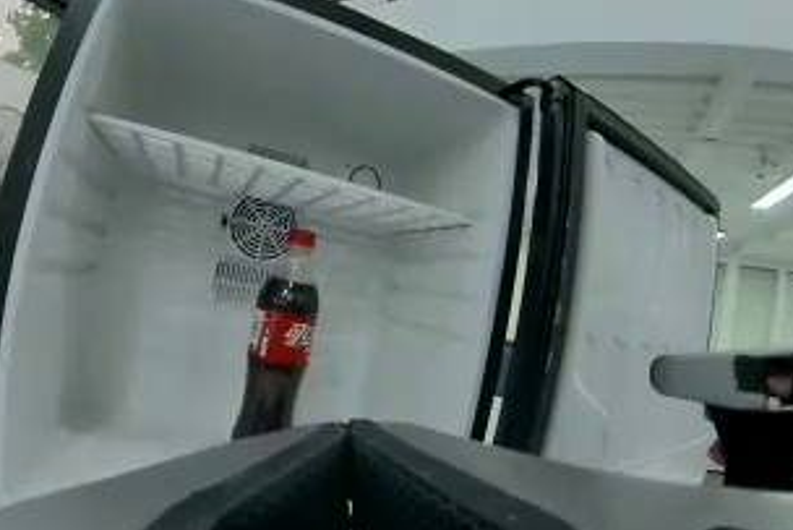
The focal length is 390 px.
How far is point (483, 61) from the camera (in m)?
2.275
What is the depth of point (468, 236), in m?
0.392
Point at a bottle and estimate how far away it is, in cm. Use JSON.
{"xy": [285, 311], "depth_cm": 36.4}
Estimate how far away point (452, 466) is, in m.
0.080
